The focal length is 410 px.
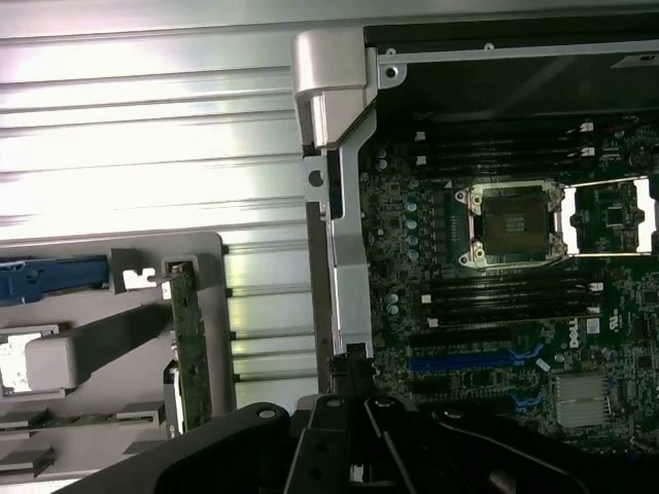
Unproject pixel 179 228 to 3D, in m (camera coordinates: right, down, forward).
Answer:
(-0.136, -0.021, 0.370)

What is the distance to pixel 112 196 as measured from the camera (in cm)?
36.9

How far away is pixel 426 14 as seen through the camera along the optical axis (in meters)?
0.360

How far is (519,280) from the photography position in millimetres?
355

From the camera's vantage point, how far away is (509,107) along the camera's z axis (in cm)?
32.8

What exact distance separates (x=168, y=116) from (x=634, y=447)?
519 millimetres

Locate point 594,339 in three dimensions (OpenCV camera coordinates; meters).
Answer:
(0.238, 0.078, 0.359)

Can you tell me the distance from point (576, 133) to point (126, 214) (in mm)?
405

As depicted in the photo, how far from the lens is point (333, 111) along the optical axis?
20.4 centimetres

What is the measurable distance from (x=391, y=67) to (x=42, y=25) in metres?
0.349

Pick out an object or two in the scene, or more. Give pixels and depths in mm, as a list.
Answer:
- motherboard (493, 309): 354 mm
- gpu (191, 354): 311 mm

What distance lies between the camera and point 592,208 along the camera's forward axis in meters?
0.356

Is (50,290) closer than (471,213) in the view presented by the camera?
Yes

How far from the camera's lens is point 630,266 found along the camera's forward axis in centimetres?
35.8

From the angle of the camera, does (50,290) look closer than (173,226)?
Yes

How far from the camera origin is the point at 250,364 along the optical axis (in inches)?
14.72

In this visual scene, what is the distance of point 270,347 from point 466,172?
0.235 meters
